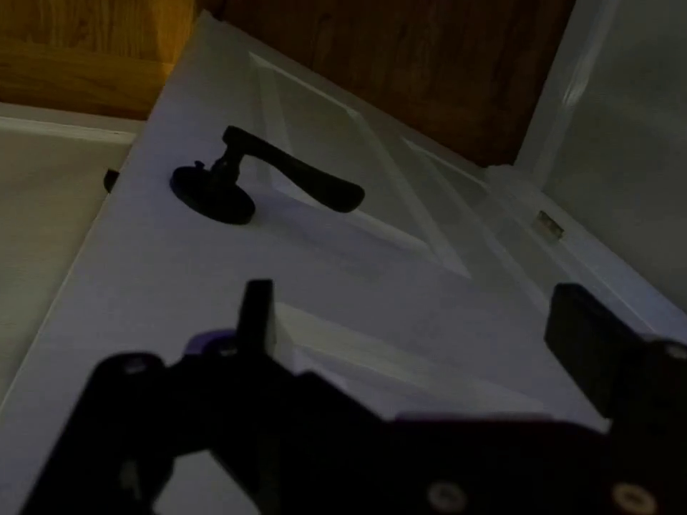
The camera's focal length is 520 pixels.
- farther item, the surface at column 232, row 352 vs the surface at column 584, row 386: the surface at column 584, row 386
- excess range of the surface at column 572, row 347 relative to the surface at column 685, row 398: 5.6 centimetres
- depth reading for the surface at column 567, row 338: 15.6 centimetres
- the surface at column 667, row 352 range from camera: 12.3 centimetres
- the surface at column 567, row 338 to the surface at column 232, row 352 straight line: 9.8 centimetres
